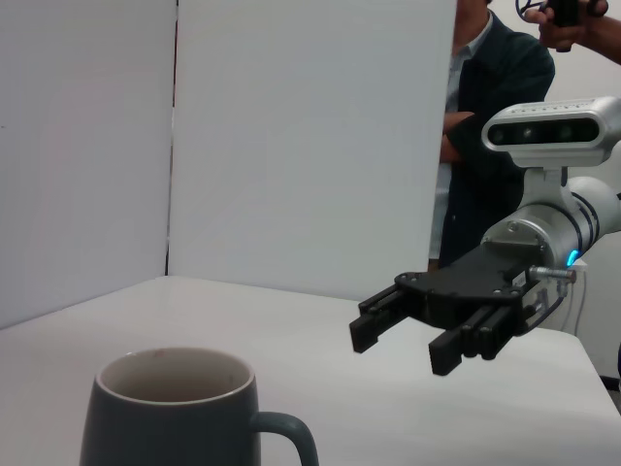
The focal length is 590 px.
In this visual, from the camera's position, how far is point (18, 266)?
25.14 inches

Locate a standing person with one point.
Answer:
[496, 108]

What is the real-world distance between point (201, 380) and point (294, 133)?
55.0cm

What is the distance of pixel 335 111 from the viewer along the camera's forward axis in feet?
2.674

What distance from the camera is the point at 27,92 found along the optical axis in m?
0.616

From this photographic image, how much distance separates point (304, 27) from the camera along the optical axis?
812mm

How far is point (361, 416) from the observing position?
477mm

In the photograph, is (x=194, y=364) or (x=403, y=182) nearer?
(x=194, y=364)

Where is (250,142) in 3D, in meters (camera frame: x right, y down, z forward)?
(-0.077, -0.136, 0.857)

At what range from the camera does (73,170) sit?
69.6 cm

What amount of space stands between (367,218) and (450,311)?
49.8 cm

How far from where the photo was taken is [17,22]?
1.941 feet

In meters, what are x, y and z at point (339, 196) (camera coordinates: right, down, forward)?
(0.049, -0.055, 0.830)

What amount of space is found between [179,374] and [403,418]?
0.215 m

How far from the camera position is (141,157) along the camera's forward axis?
820 mm

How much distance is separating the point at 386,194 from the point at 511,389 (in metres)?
0.333

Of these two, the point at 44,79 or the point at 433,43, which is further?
the point at 433,43

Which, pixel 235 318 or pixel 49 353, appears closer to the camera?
pixel 49 353
